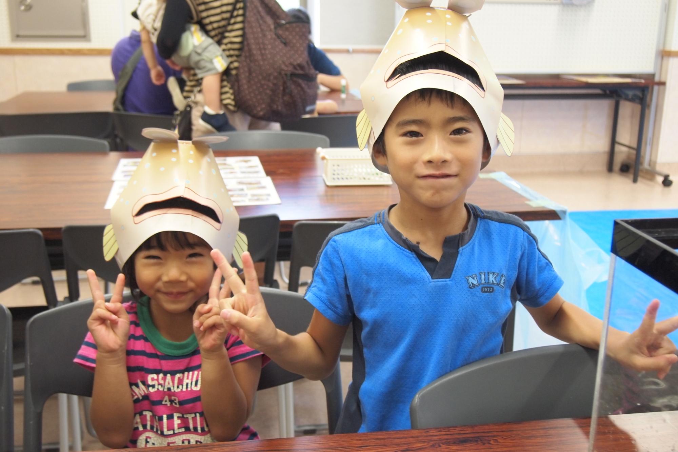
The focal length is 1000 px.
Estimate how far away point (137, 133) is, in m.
3.381
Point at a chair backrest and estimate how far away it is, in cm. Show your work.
Position in the image: (75, 379)
Edges: (26, 366), (338, 368)
Apparent span = sqrt((338 - 26)^2 + (368 - 366)^2) = 312 px
Physical span: about 50.5 cm
Distance from the camera = focal length * physical span / apparent span = 1000 * 50.5 / 312 = 161.9 cm
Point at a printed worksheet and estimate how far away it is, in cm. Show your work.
Position in the image: (221, 161)
Edges: (115, 168), (263, 167)
Apparent span = sqrt((263 - 115)^2 + (168 - 167)^2) = 148 px
Physical span: about 38.3 cm
Distance from the camera = focal length * physical span / apparent span = 1000 * 38.3 / 148 = 258.8 cm
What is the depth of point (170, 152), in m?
1.581
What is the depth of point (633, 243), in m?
1.050
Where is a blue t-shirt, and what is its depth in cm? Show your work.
Position in the image: (423, 306)
Edges: (354, 347), (533, 237)
Apparent span = sqrt((533 - 354)^2 + (347 - 237)^2) = 210 px
Physical span: about 30.2 cm
Distance from the camera = focal length * physical span / apparent span = 1000 * 30.2 / 210 = 143.8 cm
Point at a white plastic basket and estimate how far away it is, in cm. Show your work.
Position in the image: (351, 168)
Edges: (320, 157), (392, 181)
Apparent span = sqrt((392 - 320)^2 + (181 - 157)^2) = 76 px
Physical span: about 18.5 cm
Distance from the camera = focal length * physical span / apparent span = 1000 * 18.5 / 76 = 243.4 cm
